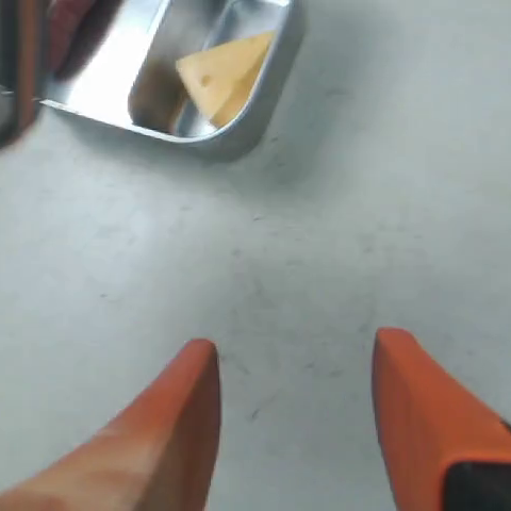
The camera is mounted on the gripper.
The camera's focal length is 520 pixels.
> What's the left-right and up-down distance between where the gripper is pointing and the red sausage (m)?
left 0.163 / up 0.080
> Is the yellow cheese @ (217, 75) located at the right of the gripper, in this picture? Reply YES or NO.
NO
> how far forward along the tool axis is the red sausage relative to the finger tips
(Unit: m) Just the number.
0.311
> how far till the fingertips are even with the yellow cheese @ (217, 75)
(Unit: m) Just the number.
0.245
